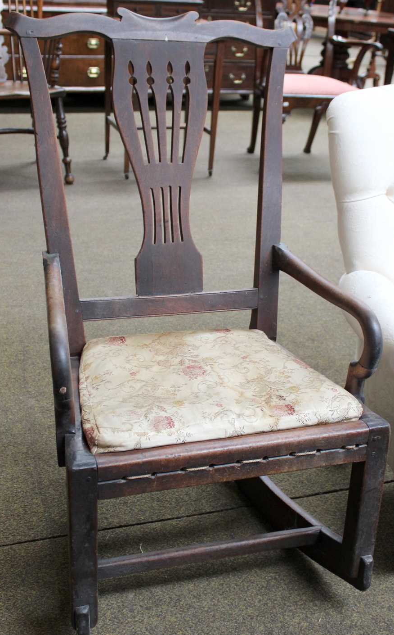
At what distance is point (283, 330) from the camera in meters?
2.31

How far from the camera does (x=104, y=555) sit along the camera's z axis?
4.50ft

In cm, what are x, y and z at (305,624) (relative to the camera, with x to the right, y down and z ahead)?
(20, 57, 125)

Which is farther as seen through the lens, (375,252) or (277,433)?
(375,252)

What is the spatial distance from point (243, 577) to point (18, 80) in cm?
369

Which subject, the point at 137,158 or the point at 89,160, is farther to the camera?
the point at 89,160

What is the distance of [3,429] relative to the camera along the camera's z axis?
1.74 meters

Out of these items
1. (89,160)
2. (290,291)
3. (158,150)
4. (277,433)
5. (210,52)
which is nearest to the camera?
(277,433)

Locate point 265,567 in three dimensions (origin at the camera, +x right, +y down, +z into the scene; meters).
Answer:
(0.14, 0.51, 1.37)

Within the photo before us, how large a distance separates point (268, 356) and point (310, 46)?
9.19 metres

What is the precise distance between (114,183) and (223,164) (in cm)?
80

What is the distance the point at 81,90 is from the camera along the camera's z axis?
508 cm

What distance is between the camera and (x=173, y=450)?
1.05m

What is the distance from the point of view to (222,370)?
4.07ft

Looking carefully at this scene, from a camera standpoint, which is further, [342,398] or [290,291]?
[290,291]

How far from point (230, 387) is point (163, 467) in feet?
0.70

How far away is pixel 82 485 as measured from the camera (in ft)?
3.33

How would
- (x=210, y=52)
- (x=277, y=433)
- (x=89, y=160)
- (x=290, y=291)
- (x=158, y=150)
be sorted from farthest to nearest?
(x=210, y=52), (x=89, y=160), (x=290, y=291), (x=158, y=150), (x=277, y=433)

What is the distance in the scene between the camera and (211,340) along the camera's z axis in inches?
53.8

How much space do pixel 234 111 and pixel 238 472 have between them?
493 cm

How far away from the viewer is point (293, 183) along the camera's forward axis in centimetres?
399

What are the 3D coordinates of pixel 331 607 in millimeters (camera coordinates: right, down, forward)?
(258, 555, 1287)

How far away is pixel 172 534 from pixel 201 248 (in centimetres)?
171
